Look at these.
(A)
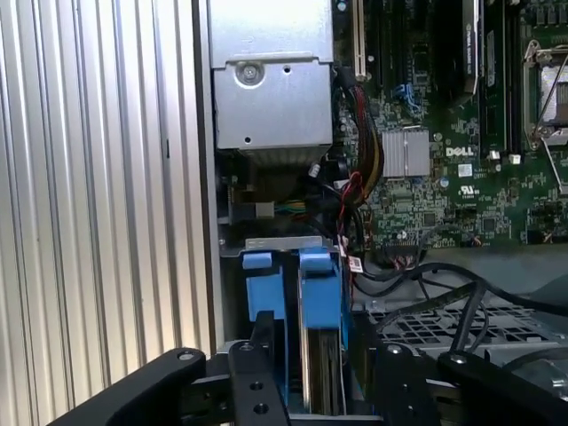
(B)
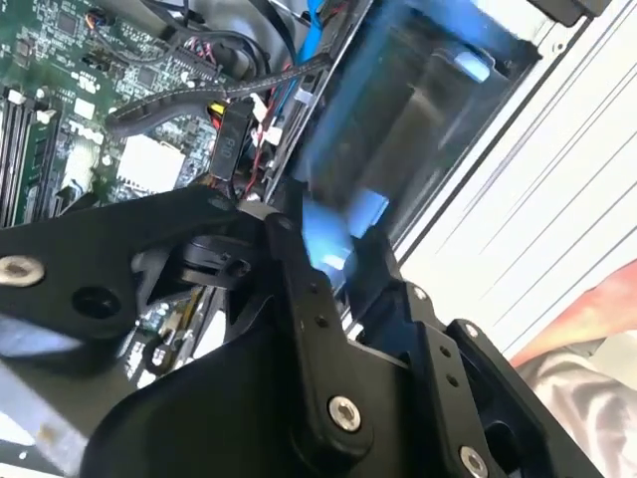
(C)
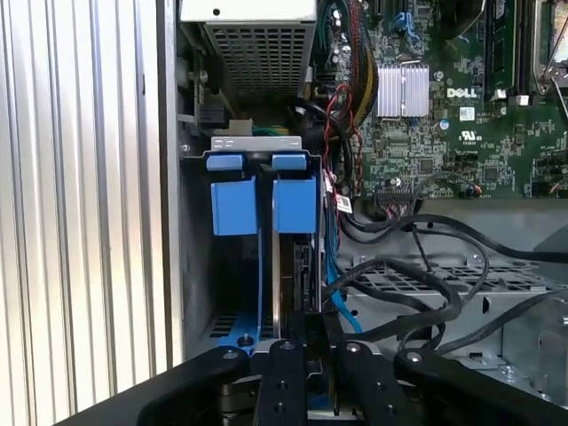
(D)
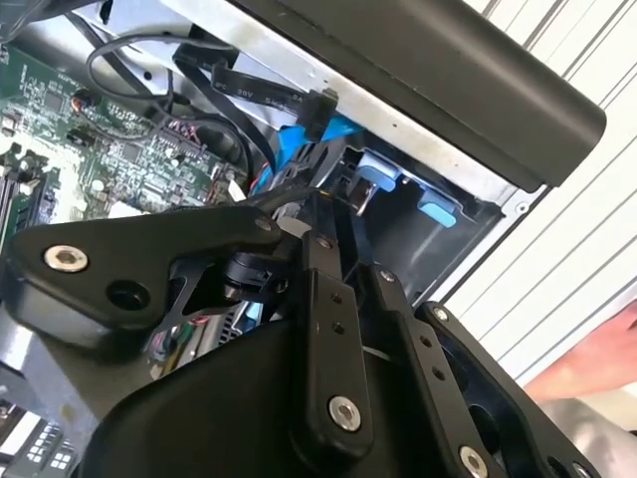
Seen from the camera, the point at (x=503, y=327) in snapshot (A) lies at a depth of two hundred ninety-two millimetres.
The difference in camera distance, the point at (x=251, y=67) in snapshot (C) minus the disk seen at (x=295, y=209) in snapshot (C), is forty-two millimetres.
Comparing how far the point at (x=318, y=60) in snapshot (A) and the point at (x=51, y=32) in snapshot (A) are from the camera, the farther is the point at (x=51, y=32) in snapshot (A).
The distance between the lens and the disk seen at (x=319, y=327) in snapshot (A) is two hundred six millimetres.
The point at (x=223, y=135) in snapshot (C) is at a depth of two hundred eleven millimetres.
